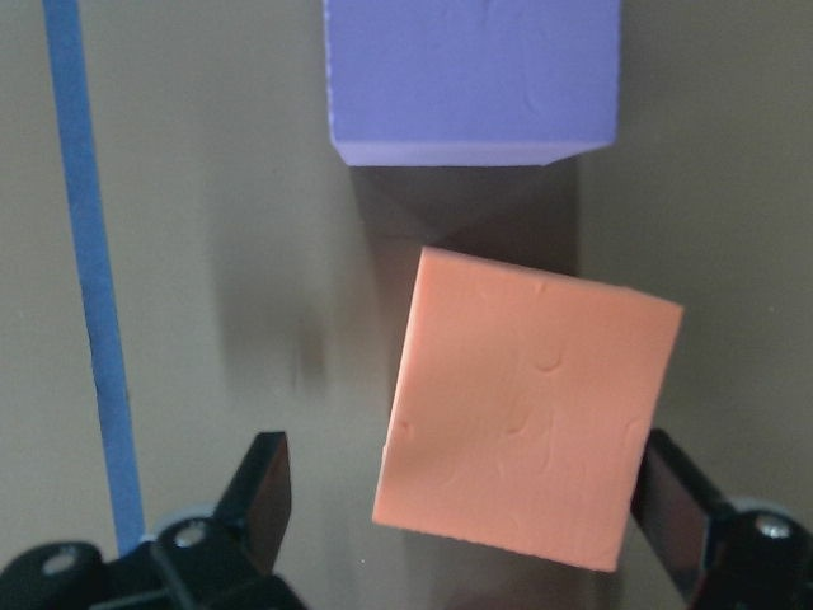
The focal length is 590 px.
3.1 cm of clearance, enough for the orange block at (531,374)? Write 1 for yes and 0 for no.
0
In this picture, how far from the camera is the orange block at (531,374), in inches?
5.4
